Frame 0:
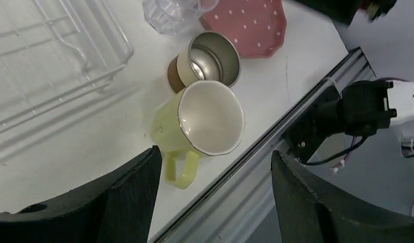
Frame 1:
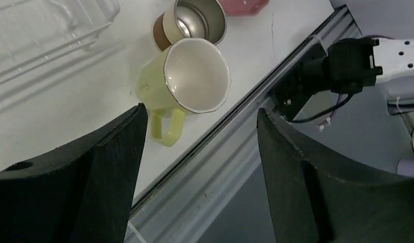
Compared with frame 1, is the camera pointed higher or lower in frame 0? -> higher
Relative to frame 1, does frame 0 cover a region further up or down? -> up
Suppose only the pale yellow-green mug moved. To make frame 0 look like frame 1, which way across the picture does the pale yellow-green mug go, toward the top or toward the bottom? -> toward the top
